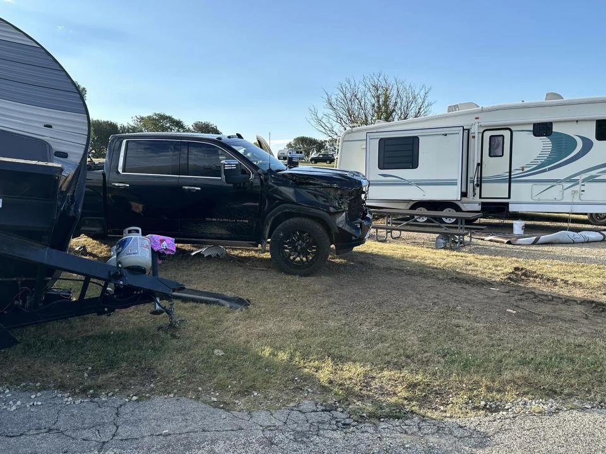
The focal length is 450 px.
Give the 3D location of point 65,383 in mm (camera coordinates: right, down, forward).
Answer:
(-1730, 1137, 3301)

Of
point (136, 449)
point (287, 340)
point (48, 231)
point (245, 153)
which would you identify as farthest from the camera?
point (245, 153)

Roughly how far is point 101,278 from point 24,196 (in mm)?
814

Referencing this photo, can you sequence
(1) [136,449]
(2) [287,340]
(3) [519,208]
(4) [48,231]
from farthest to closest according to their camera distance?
1. (3) [519,208]
2. (2) [287,340]
3. (4) [48,231]
4. (1) [136,449]

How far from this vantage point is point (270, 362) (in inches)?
143

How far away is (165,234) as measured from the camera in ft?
21.6

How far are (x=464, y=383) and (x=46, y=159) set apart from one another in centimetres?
369

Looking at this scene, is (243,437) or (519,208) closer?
(243,437)

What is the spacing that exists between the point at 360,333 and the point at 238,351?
1.16 meters

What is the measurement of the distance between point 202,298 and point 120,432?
2.29 meters

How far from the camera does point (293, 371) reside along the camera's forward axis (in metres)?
3.50

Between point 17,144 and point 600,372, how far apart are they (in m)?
4.87

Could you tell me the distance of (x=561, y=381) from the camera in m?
3.35

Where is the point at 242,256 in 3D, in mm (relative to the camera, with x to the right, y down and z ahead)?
(-1008, 486, 7504)

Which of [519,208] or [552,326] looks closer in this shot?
[552,326]

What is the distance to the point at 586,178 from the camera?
1070cm

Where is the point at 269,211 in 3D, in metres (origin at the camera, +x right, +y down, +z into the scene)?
(-0.47, -0.21, 6.28)

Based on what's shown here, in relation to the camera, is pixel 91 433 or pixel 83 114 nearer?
pixel 91 433

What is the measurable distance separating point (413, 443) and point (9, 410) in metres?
2.59

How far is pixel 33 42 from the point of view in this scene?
366 centimetres

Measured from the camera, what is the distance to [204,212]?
6.42 meters

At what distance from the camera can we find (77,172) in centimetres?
379

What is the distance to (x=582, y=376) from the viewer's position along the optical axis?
342 cm
